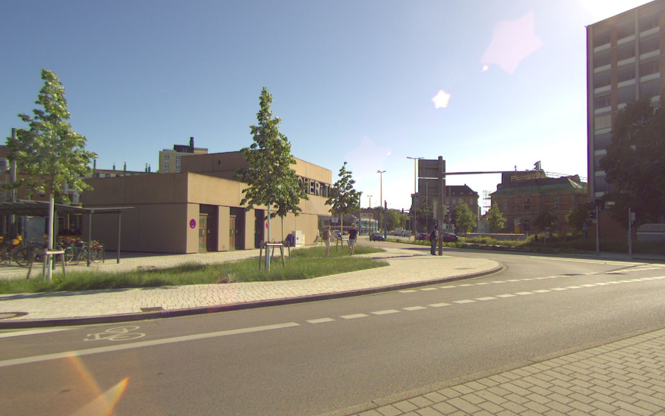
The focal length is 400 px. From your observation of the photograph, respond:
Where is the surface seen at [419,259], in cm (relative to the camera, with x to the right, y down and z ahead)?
(409, 234, 1924)

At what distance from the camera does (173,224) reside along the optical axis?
23083 millimetres

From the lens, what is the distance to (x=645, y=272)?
13810mm

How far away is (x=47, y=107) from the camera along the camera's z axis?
36.5 ft

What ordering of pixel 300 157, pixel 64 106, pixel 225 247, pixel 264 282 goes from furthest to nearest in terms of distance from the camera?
pixel 300 157, pixel 225 247, pixel 64 106, pixel 264 282

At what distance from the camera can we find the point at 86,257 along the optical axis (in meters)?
17.0

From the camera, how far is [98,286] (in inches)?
399

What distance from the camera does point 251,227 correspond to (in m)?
29.1

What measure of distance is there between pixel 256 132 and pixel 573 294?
990 cm

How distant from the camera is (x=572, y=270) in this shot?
47.1 feet

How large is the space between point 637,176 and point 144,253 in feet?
161

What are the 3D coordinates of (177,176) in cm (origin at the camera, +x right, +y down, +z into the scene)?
(-901, -179, 2308)

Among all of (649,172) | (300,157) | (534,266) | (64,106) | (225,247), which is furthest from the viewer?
(649,172)

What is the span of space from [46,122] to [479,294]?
38.4 ft

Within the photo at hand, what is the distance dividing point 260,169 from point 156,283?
475 cm

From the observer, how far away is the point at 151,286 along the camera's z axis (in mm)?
9917

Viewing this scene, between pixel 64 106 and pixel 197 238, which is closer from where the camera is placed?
pixel 64 106

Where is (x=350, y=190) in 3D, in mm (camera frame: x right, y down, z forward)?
(1171, -1090, 26695)

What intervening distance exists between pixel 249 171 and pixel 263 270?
364 centimetres

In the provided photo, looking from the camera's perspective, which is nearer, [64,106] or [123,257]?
[64,106]

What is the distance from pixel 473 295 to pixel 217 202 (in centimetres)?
1967

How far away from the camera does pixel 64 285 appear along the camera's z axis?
10.1 metres

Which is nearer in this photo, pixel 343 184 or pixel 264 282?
pixel 264 282
